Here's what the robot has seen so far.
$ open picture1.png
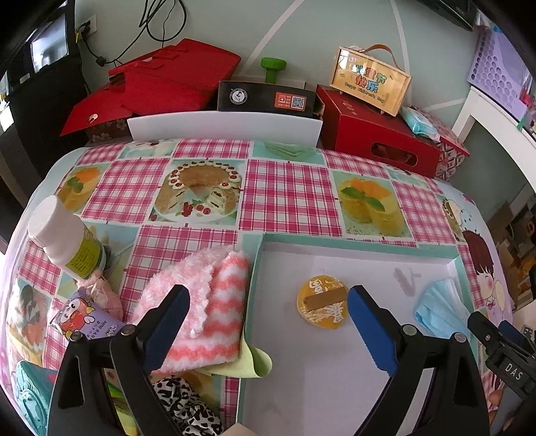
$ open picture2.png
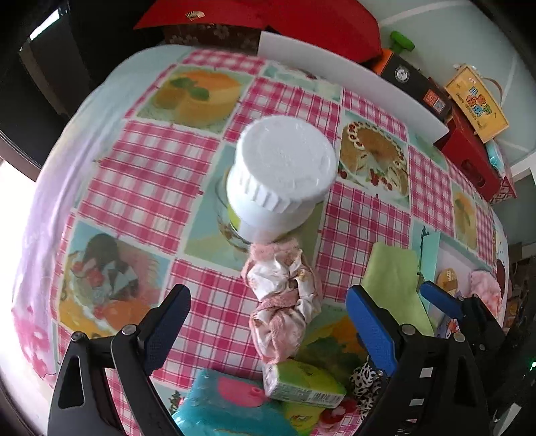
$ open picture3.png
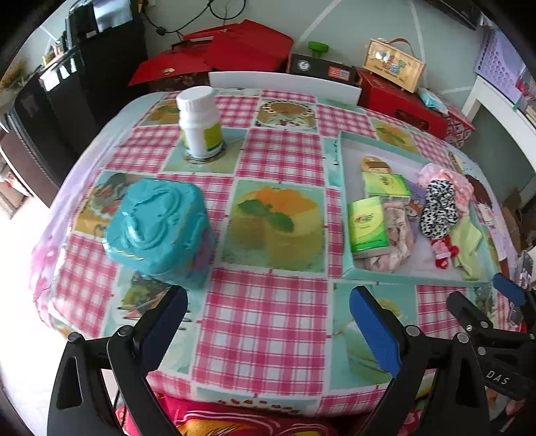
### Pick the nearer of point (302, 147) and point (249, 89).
point (302, 147)

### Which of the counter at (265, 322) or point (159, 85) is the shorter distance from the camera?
counter at (265, 322)

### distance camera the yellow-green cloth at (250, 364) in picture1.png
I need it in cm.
11.7

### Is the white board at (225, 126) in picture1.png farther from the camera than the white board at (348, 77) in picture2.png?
Yes

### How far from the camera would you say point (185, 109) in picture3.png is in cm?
21.1

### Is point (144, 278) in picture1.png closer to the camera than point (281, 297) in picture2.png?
No

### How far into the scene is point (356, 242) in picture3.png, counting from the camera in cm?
19.7

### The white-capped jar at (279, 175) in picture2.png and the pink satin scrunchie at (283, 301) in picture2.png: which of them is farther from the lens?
pink satin scrunchie

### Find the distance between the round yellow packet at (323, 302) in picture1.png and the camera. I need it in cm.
16.8

